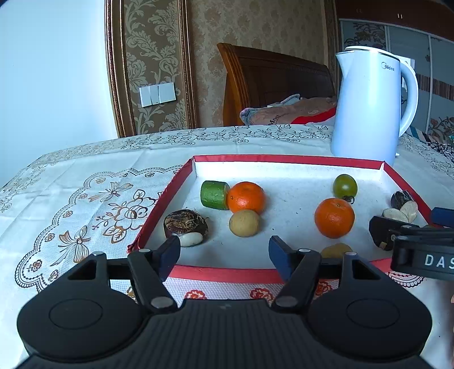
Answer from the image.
[request] If the image is cropped to the columns between its right edge and the tan round fruit at 245,222's center, is the orange at 334,215's center inside the crop?
[reply] Yes
[request] If a scanner swept across the photo starting from its left edge, which would it reach first, the orange at 334,215 or the tan round fruit at 245,222?
[reply] The tan round fruit
